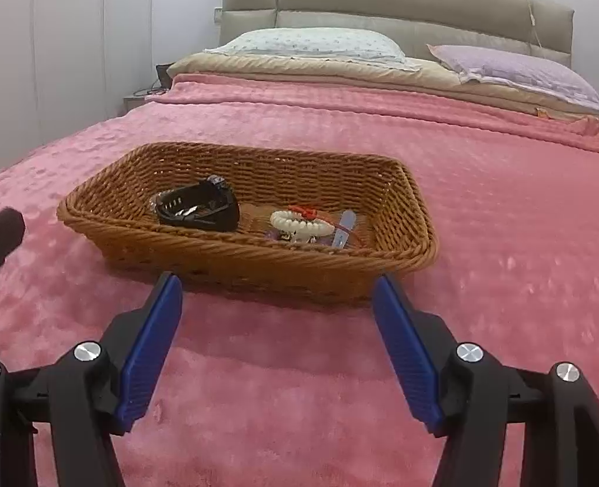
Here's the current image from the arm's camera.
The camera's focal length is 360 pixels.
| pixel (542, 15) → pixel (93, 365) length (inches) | 83.3 |
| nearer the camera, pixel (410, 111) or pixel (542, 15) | pixel (410, 111) |
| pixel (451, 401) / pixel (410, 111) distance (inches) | 37.8 |
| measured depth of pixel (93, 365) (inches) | 2.7 |
